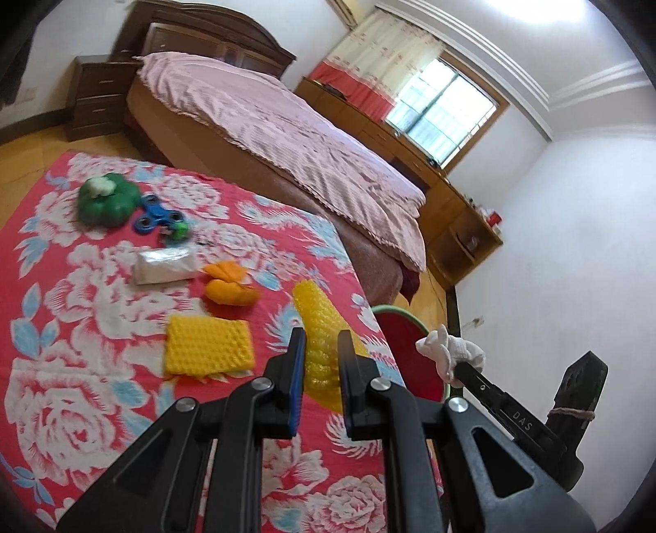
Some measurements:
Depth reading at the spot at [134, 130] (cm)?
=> 100.9 centimeters
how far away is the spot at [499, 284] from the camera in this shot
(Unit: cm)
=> 167.6 centimeters
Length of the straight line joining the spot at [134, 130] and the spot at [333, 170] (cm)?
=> 126.0 centimeters
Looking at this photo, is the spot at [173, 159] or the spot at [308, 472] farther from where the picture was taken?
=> the spot at [173, 159]
